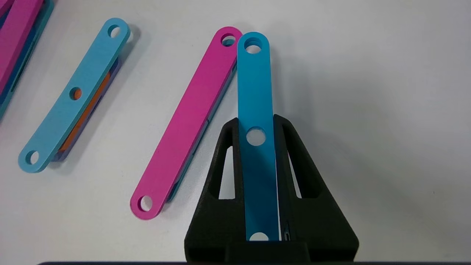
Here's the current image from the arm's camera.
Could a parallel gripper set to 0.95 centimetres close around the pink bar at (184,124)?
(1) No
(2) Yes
(1) No
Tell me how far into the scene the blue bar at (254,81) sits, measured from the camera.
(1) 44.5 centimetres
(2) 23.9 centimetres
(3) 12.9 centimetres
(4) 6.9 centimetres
(3) 12.9 centimetres
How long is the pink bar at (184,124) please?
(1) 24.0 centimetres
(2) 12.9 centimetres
(2) 12.9 centimetres
